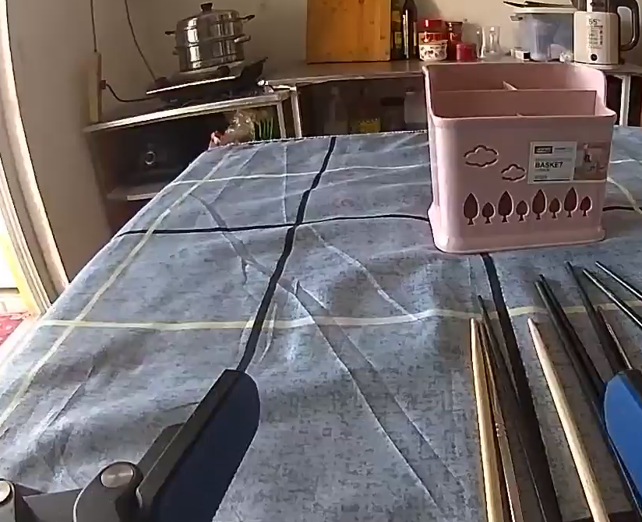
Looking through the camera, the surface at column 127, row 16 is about 1565 millimeters away.
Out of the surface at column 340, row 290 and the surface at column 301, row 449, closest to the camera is the surface at column 301, row 449.
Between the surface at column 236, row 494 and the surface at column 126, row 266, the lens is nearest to the surface at column 236, row 494.
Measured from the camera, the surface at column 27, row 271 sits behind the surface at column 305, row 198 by 890 millimeters.
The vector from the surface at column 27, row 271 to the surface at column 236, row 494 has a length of 1525 millimeters.
